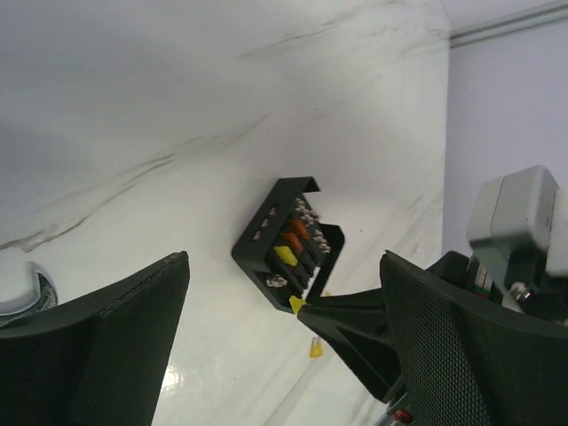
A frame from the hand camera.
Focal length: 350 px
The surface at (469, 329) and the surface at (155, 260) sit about 18cm from each other.
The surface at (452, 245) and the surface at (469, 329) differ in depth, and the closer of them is the surface at (469, 329).
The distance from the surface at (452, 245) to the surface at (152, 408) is 76cm.
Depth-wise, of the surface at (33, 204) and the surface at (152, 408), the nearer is the surface at (152, 408).
